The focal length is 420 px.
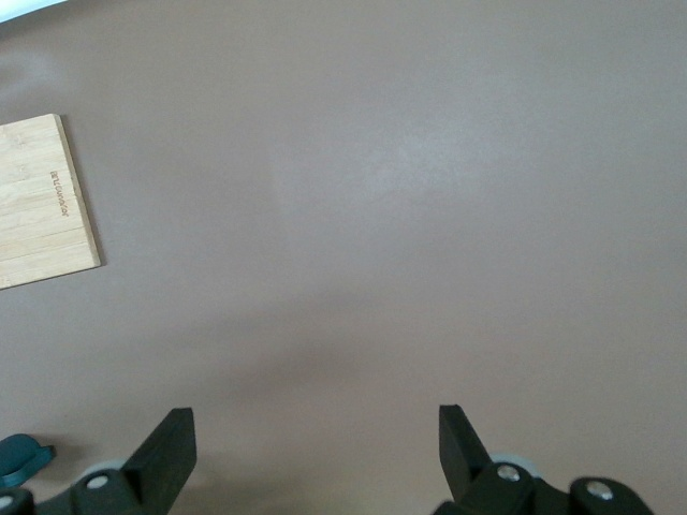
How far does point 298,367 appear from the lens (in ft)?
2.150

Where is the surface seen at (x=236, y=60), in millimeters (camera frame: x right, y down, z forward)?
(-163, -296, 614)

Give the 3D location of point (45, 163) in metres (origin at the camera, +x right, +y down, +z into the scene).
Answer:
(-0.453, -0.144, 0.621)

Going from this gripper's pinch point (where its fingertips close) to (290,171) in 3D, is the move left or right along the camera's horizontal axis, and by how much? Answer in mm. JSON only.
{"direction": "left", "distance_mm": 73}

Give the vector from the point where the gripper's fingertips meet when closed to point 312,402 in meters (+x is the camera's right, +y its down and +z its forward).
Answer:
(-0.042, 0.169, 0.496)

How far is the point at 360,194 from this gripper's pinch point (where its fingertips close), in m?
0.490

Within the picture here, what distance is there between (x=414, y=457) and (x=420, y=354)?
17.1 cm

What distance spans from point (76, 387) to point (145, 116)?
1.475 ft

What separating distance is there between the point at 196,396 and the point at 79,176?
390 mm

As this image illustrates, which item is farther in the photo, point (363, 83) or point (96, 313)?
point (96, 313)

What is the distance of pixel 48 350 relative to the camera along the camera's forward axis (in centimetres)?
66.5

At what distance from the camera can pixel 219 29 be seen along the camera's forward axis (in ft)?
2.001

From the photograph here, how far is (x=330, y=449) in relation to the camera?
0.666 meters

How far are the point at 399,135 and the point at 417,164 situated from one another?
0.050 meters

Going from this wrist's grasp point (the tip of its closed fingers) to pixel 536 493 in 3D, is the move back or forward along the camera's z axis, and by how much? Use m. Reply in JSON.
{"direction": "back", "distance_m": 0.059}

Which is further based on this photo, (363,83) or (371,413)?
(371,413)

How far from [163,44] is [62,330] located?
18.73 inches

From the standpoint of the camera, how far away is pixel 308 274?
2.101ft

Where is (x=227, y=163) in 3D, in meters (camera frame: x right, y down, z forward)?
(-0.180, -0.145, 0.629)

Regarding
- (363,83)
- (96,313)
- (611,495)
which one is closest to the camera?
(611,495)

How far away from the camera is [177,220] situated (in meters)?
0.639

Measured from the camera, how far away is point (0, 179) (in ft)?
2.047

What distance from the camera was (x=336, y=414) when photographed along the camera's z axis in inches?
26.01

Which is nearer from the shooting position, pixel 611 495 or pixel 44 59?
pixel 611 495

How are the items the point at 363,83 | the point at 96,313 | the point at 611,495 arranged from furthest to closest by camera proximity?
the point at 96,313, the point at 363,83, the point at 611,495

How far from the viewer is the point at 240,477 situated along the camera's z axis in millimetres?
675

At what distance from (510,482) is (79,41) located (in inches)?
30.65
